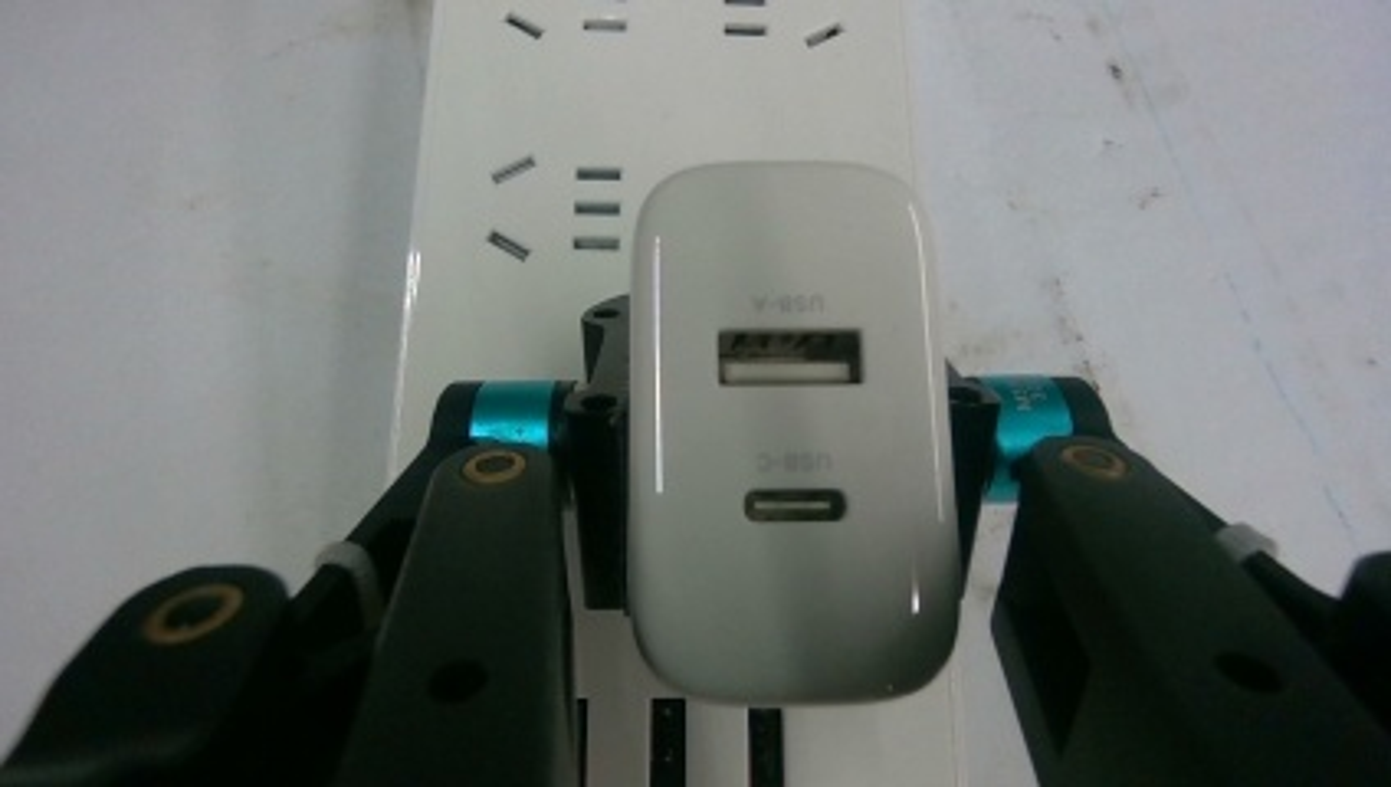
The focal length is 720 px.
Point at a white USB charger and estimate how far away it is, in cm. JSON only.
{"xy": [792, 434], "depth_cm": 6.1}
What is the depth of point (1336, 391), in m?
0.149
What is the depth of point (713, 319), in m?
0.064
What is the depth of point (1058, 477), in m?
0.070
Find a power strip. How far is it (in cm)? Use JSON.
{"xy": [657, 113], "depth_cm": 12.4}
